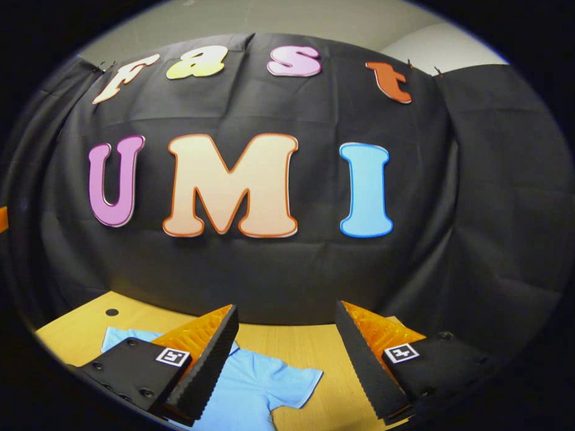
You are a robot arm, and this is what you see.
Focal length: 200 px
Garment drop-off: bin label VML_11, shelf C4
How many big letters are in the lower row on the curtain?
Three.
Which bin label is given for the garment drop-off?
The bin label for the garment drop-off is VML_11.
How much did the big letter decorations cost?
Can't tell from the photo.
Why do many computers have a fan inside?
The fan moves air through the computer to keep its parts from overheating.
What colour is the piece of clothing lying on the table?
Light blue.
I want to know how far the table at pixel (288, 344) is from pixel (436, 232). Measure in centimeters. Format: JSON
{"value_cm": 63.4}
